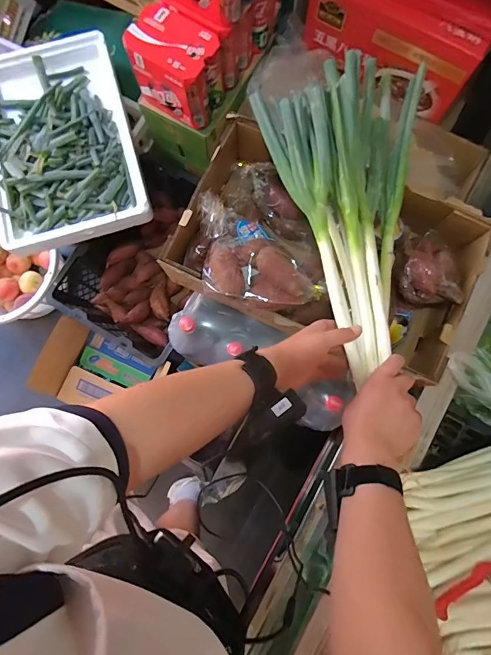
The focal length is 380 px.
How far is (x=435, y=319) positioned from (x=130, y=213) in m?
0.720

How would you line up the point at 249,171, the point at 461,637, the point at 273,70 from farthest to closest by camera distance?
the point at 273,70 → the point at 249,171 → the point at 461,637

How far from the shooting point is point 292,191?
0.613 m

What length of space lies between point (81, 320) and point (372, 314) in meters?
0.795

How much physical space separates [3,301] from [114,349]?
2.153 ft

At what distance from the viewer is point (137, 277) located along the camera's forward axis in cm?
118.1

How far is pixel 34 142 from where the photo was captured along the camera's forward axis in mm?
949

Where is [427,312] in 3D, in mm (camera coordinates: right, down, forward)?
(365, -30, 769)

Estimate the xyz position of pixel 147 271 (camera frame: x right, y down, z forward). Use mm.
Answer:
(-304, -175, 1190)

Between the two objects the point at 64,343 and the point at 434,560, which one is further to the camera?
the point at 64,343

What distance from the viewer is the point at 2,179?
3.070 feet

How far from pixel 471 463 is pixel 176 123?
0.919 m

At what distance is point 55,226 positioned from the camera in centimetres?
94.2

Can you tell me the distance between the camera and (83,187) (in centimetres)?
93.7

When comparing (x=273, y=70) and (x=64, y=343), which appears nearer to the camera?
(x=273, y=70)

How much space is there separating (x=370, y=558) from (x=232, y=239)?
0.489 meters

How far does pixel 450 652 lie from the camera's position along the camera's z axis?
1.706 ft

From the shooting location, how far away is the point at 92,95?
3.299ft

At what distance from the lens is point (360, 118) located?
681 millimetres

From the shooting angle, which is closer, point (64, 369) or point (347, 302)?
point (347, 302)

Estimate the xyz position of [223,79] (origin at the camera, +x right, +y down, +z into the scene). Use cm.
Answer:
(-4.9, -55.3, 84.9)

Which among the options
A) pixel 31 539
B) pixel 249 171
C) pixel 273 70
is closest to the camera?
pixel 31 539

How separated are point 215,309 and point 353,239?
31.9 centimetres
